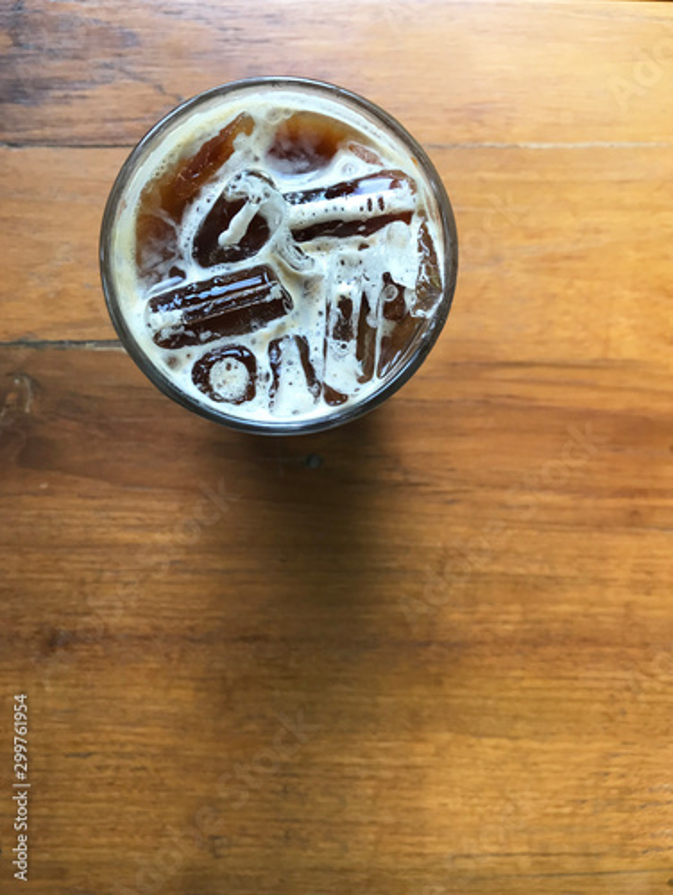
Give your best guess for how wide the glass rim is. Don't use digits. Answer: Eighty-five millimetres
What does the white foam at [281, 253] measure across? Don't use digits. Answer: Seventy-nine millimetres
Does a 200 millimetres opening suffice to grasp the iced coffee glass across its width? Answer yes or no. Answer: Yes
Say the depth of the glass rim. Don't use digits. Answer: Two hundred ninety-three millimetres
